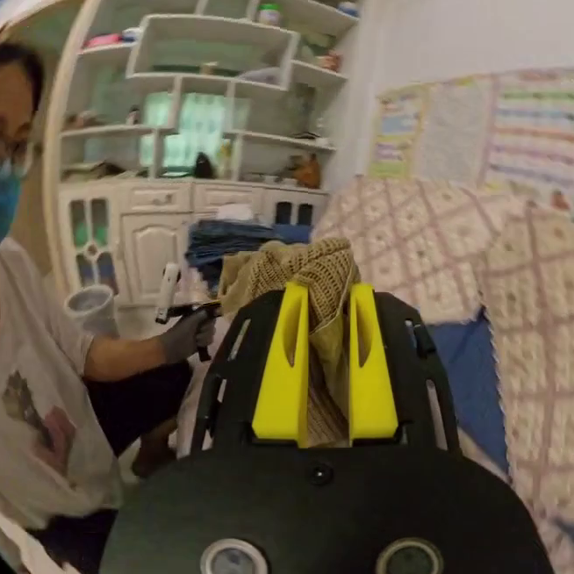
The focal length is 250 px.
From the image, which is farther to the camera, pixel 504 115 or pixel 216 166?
pixel 216 166

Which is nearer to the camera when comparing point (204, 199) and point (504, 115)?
point (504, 115)

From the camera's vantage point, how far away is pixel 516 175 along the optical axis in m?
0.835

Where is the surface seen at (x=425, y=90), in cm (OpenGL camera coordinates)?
(97.7, 152.9, -132.2)

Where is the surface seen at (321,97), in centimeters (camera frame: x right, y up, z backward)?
(30.6, 223.3, -239.9)

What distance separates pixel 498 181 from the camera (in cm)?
94.2

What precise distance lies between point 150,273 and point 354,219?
6.423ft

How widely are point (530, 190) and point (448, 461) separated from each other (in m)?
1.478

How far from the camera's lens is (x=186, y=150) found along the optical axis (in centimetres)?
228.3

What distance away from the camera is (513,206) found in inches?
25.79

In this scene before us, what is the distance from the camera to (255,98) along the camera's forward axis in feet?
6.672

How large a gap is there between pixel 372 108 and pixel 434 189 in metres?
1.588

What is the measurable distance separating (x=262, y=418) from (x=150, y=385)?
82.3cm

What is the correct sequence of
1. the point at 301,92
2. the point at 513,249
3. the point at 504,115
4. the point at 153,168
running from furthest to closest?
the point at 301,92 > the point at 153,168 > the point at 504,115 > the point at 513,249

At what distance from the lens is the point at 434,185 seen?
0.987 metres

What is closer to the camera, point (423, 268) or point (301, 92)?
point (423, 268)

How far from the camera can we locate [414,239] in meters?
0.977

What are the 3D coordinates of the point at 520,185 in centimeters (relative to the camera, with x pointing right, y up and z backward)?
(118.3, 54.2, -82.2)

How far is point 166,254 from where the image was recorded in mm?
2230

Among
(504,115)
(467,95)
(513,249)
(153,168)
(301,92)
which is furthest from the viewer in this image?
(301,92)

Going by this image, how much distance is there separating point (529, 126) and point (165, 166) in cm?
298.5

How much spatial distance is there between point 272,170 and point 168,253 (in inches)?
53.71

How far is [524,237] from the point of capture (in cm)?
58.8
